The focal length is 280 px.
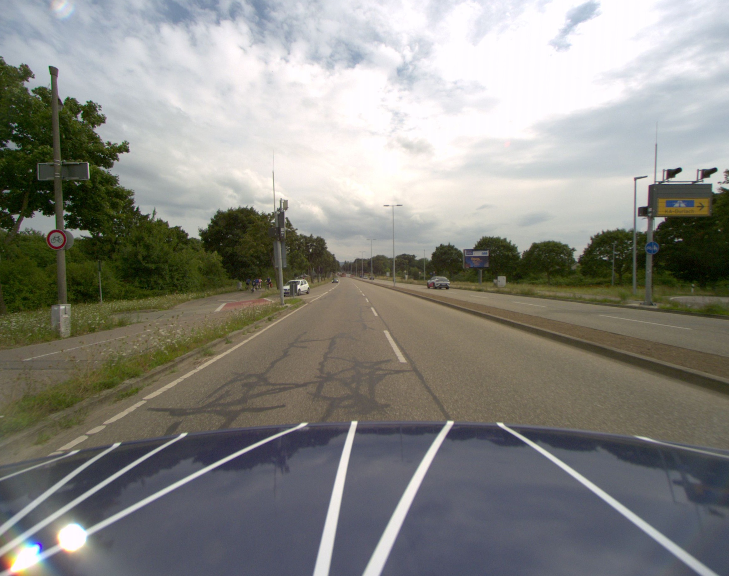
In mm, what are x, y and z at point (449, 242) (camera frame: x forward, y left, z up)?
(79048, -23456, 12703)

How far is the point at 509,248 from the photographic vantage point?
6741cm

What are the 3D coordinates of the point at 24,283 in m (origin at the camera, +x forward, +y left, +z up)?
(15.24, 19.07, 0.24)

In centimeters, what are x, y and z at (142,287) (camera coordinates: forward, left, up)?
(2143, 1722, 4)

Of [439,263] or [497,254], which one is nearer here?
[497,254]

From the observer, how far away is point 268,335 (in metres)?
8.42

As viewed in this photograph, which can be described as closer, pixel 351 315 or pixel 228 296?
pixel 351 315

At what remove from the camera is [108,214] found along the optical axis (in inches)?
639

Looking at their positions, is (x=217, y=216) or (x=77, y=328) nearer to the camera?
(x=77, y=328)

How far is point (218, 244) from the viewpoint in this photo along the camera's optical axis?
39916mm

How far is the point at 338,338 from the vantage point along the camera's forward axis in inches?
305

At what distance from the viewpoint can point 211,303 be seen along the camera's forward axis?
22352 mm

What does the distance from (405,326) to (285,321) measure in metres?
4.60

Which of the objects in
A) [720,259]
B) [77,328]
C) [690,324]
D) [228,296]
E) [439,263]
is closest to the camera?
[77,328]

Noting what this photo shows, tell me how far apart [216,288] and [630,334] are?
3310cm

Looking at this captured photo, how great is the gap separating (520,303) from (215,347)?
18.0 metres

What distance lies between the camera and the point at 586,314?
43.0 feet

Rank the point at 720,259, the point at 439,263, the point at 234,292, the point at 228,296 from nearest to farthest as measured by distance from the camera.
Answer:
the point at 228,296
the point at 234,292
the point at 720,259
the point at 439,263

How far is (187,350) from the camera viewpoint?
5.69 metres

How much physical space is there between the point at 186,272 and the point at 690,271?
214 feet

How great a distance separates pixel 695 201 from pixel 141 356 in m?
21.6

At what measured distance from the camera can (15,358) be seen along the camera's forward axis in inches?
227

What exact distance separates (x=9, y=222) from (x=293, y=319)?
14.8 meters
